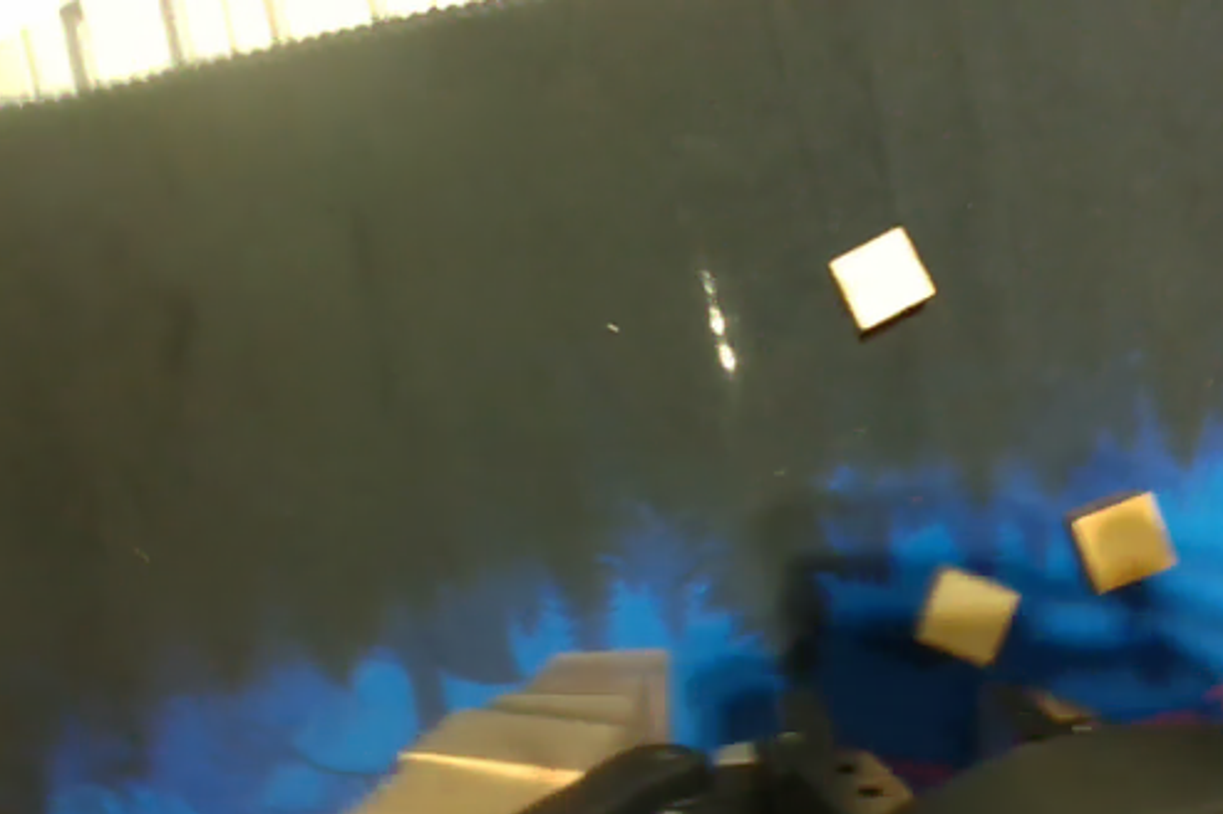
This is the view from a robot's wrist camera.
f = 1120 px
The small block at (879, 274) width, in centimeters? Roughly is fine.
3
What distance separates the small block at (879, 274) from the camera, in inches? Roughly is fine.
17
